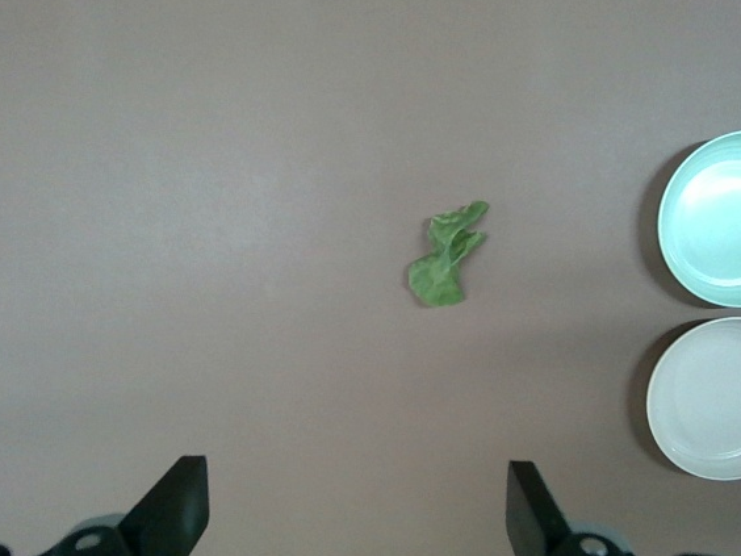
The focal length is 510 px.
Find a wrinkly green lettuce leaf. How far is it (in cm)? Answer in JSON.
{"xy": [434, 274], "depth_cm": 58.5}
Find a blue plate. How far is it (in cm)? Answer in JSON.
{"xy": [732, 218], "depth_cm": 58.3}
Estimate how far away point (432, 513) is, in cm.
63.4
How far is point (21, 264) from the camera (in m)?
0.601
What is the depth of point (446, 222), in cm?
57.5
